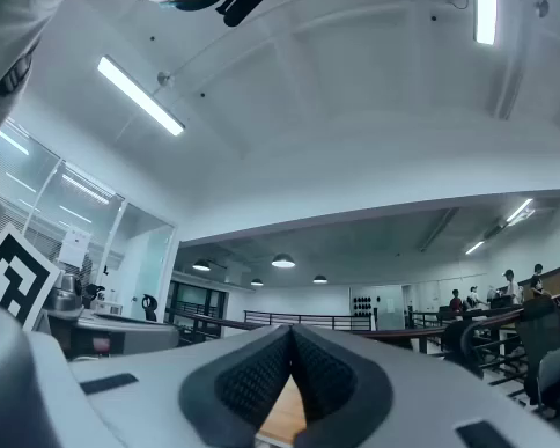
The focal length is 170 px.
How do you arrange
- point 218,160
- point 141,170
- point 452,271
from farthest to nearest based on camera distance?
point 452,271, point 218,160, point 141,170

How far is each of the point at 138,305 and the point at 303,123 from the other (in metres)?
3.977

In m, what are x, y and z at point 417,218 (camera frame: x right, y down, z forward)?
(3.388, -0.201, 3.648)

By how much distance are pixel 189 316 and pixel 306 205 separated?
216.6 centimetres

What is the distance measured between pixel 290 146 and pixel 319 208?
1296mm

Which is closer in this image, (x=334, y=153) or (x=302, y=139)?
(x=334, y=153)

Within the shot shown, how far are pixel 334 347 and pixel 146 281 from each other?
346.8 centimetres

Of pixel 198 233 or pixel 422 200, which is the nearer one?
pixel 422 200

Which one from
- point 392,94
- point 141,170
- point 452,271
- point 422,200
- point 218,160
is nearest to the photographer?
point 422,200

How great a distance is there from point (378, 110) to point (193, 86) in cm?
263.9

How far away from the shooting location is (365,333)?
3.849 feet

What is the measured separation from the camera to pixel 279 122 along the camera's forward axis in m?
2.527

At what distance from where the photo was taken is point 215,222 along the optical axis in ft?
8.484

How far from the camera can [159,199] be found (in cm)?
268.7

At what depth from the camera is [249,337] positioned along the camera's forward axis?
3.14 inches

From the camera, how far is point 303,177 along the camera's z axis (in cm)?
219.3

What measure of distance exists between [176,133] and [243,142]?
4.245ft

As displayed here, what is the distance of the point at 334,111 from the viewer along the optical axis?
7.645ft

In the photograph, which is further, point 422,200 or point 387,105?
point 387,105

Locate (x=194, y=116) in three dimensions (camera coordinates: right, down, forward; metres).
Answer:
(-1.338, -1.696, 2.425)

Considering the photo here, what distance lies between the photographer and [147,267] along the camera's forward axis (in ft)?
8.712

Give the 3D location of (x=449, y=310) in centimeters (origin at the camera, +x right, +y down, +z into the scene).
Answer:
(393.2, 195.3, 273.1)

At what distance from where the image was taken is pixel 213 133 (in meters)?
2.705
